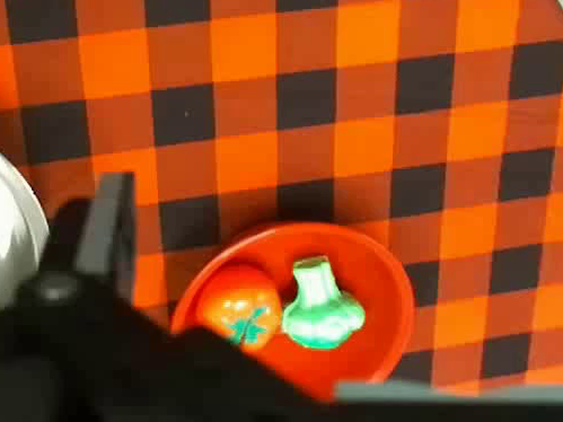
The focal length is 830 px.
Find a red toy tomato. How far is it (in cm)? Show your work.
Pixel: (240, 309)
Edges: (208, 282), (278, 327)
Span in the image = √((278 − 208)² + (327 − 282)²) = 83 px
True span ≈ 5.8 cm
Depth = focal length × true span / span in the image = 830 × 5.8 / 83 = 58.0 cm
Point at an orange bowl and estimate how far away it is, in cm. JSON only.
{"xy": [370, 275], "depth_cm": 57.7}
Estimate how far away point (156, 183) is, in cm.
54.2
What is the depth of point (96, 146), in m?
0.525
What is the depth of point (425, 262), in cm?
60.2
